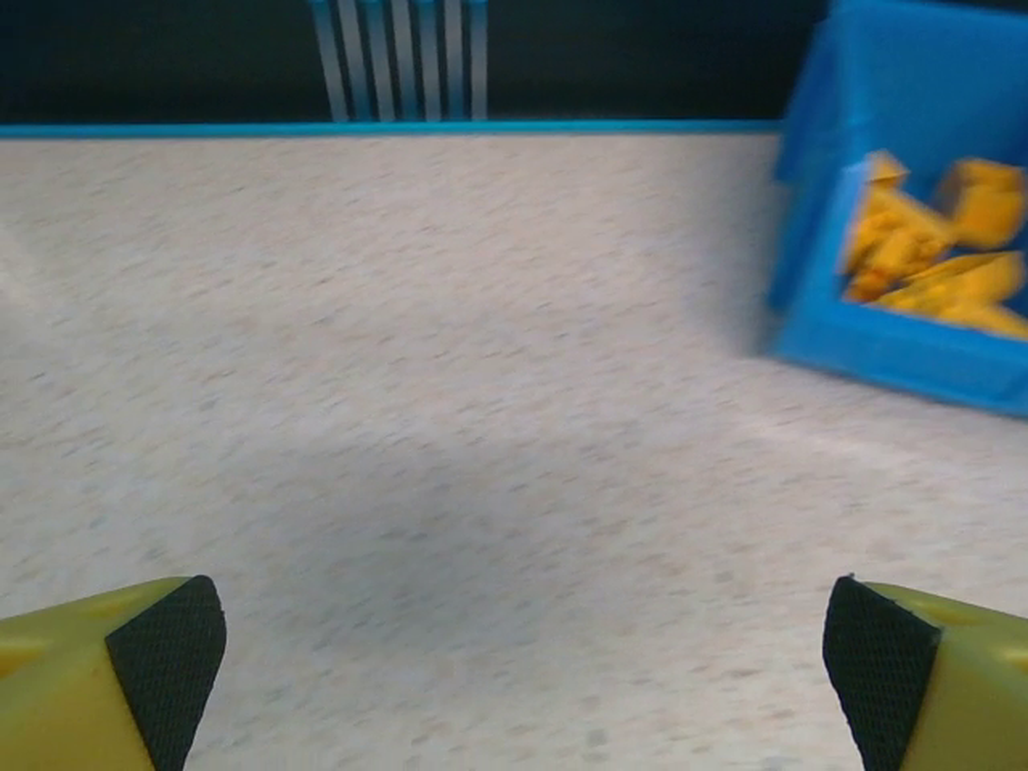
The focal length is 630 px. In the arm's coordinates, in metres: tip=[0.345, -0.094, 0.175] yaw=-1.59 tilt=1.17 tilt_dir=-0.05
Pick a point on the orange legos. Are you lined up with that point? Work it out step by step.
Orange legos: pixel (932, 241)
Spot straight below the gripper: below the picture
Offset right in the picture ≈ 0.245 m
Offset up in the picture ≈ 0.265 m
Picture right, in the arm's axes = (cos(yaw), sin(yaw)) = (cos(-1.59), sin(-1.59)) = (-0.019, -1.000)
Picture up, in the arm's axes = (-sin(yaw), cos(yaw)) = (1.000, -0.019)
Move = offset right * picture right + offset up * picture up = 0.245 * (-0.019, -1.000) + 0.265 * (1.000, -0.019) = (0.260, -0.250) m
Goal = tip + move = (0.345, -0.094) + (0.260, -0.250) = (0.605, -0.344) m
Distance to move = sqrt(0.260^2 + (-0.250)^2) = 0.361 m
Lined up (within 0.02 m)? 0.361 >= 0.02, so no
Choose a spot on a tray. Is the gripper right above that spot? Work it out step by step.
Tray: pixel (900, 346)
Spot straight below the gripper: below the picture
Offset right in the picture ≈ 0.182 m
Offset up in the picture ≈ 0.168 m
Picture right, in the arm's axes = (cos(yaw), sin(yaw)) = (cos(-1.59), sin(-1.59)) = (-0.019, -1.000)
Picture up, in the arm's axes = (-sin(yaw), cos(yaw)) = (1.000, -0.019)
Move = offset right * picture right + offset up * picture up = 0.182 * (-0.019, -1.000) + 0.168 * (1.000, -0.019) = (0.165, -0.185) m
Goal = tip + move = (0.345, -0.094) + (0.165, -0.185) = (0.510, -0.279) m
Distance to move = sqrt(0.165^2 + (-0.185)^2) = 0.248 m
Lined up (within 0.02 m)? 0.248 >= 0.02, so no
